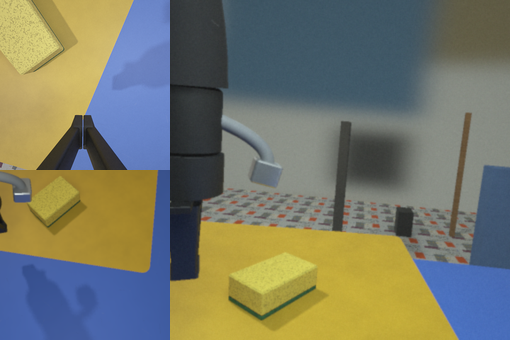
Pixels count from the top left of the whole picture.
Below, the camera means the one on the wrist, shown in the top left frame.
Q: I'm wondering how far pixel 8,168 is from the sponge at 26,36.
A: 212.1 cm.
Q: Work out how far pixel 35,78 is from the camera's viewpoint.
A: 18.5 cm.
Q: Estimate the camera's range to the sponge at 26,36.
A: 13.2 cm.
Q: Let me check the distance from pixel 96,117 to pixel 102,10.
A: 18.5 cm.
